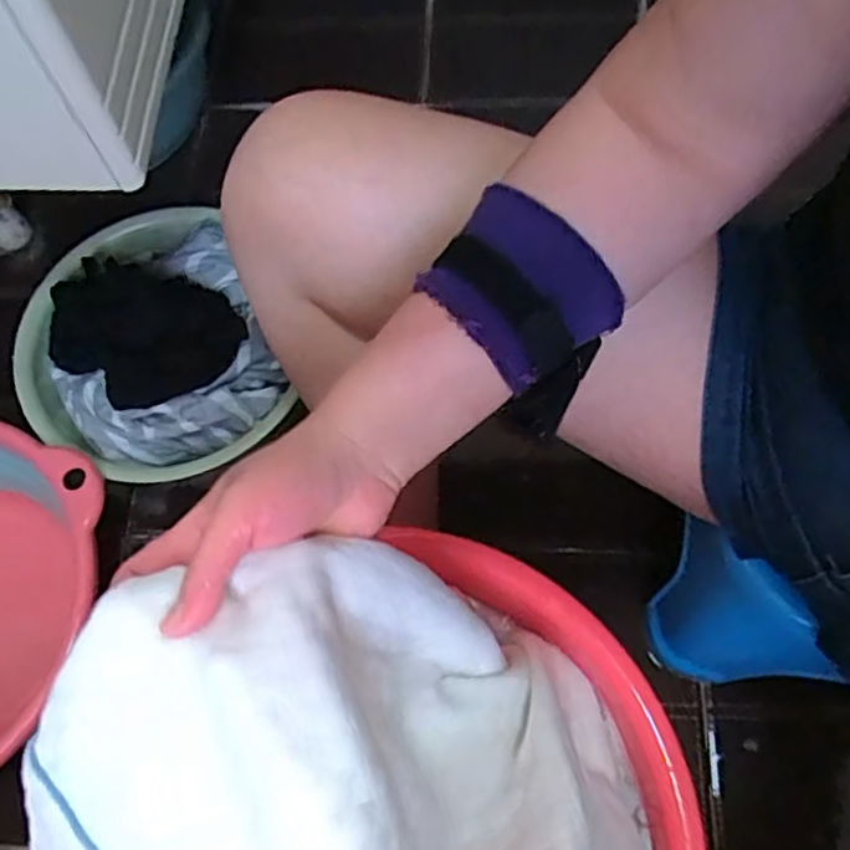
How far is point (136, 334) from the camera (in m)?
0.710
